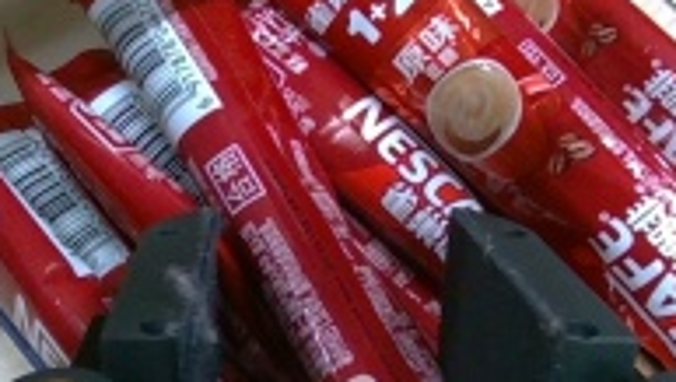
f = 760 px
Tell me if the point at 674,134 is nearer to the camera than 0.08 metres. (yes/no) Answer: No.
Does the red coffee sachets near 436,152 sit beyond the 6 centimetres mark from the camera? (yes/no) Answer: Yes.
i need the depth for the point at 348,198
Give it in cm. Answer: 12.6 centimetres.
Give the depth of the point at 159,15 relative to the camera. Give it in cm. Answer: 12.4 centimetres.
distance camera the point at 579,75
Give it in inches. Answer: 5.0 inches.
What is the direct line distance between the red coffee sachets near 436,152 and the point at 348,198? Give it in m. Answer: 0.016 metres.
